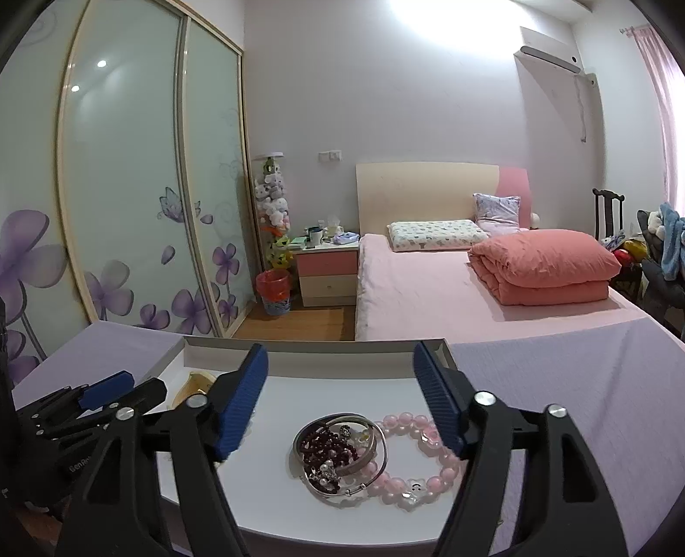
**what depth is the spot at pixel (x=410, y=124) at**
It's 1778 mm away.

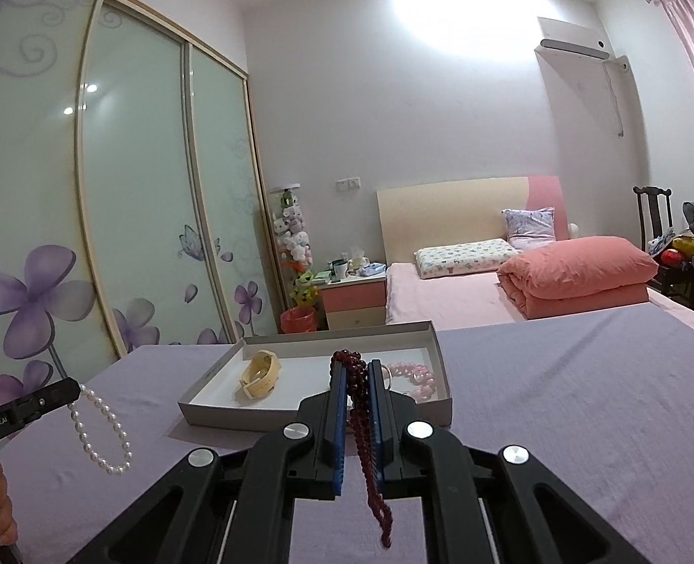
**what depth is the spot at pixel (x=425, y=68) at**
It's 1921 mm away.

